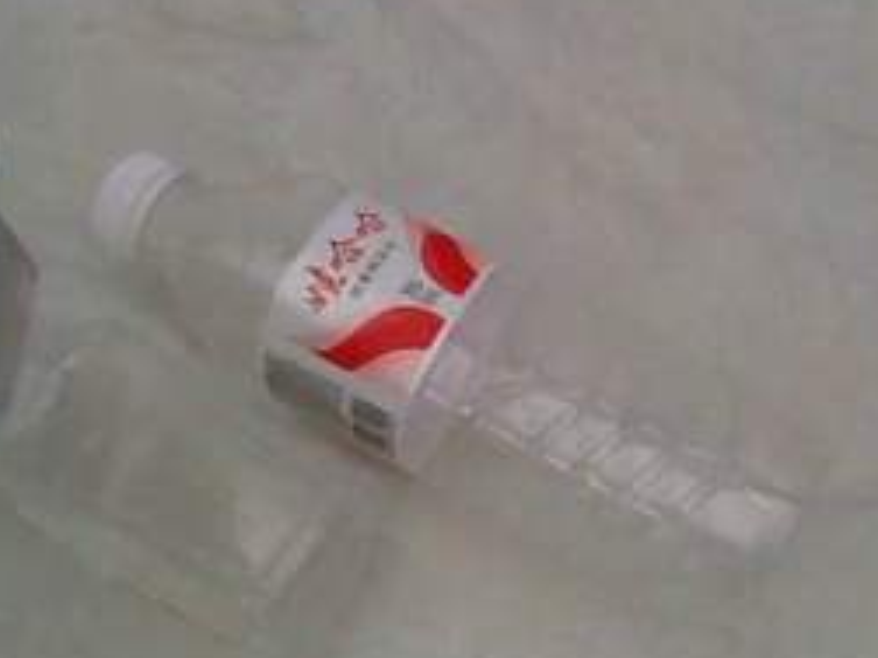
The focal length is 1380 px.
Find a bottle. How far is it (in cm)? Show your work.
Pixel: (355, 306)
Opposite edges: (100, 190), (785, 532)
Apparent span = √((785 − 100)² + (532 − 190)²) = 766 px
True span ≈ 22.3 cm
Distance = focal length × true span ÷ apparent span = 1380 × 22.3 ÷ 766 = 40.2 cm
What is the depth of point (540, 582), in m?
0.404
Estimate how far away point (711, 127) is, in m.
0.478
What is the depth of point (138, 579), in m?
0.398
